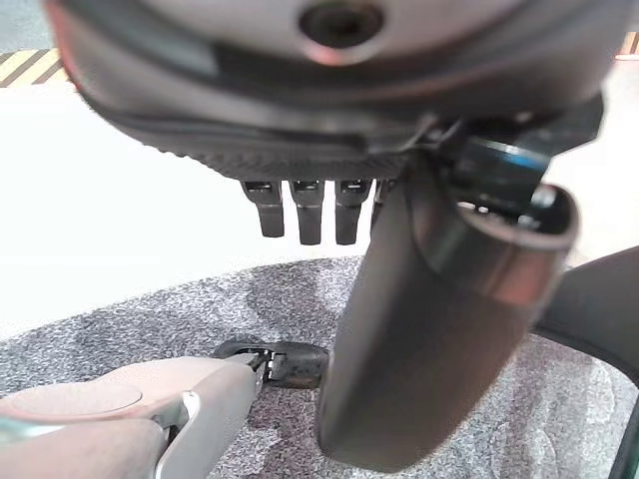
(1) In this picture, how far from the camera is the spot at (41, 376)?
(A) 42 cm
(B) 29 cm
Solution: A
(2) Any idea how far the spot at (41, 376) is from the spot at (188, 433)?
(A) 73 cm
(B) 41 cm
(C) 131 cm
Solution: B
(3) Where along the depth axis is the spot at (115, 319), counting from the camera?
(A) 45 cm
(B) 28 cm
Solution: A
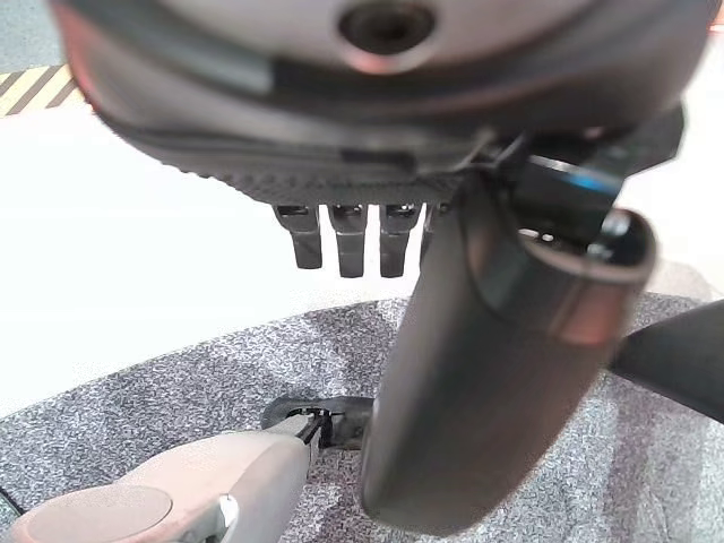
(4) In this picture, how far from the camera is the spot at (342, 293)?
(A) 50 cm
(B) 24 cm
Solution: A
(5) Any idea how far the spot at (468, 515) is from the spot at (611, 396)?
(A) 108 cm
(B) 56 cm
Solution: B
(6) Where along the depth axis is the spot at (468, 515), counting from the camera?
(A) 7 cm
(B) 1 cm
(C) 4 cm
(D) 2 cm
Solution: A
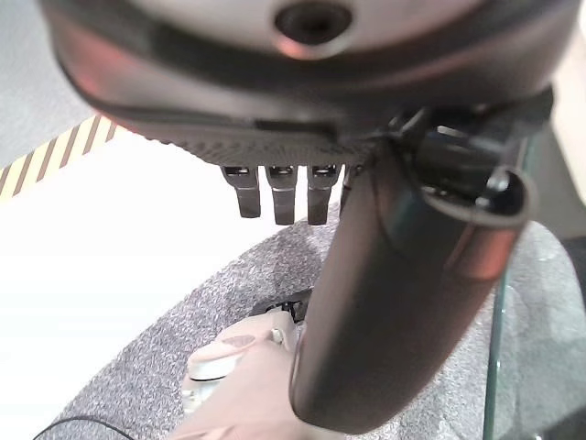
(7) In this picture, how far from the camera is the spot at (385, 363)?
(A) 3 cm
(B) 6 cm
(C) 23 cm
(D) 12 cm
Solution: B
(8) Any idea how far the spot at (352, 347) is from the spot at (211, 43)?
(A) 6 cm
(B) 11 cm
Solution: A
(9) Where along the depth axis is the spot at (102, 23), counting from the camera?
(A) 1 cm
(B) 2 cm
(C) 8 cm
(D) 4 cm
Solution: D
